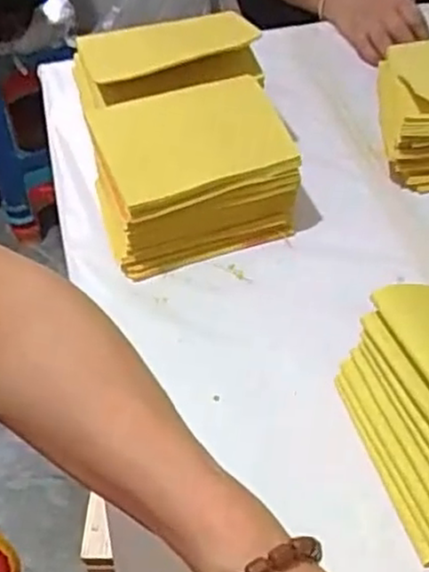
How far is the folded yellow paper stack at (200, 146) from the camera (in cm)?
65.9
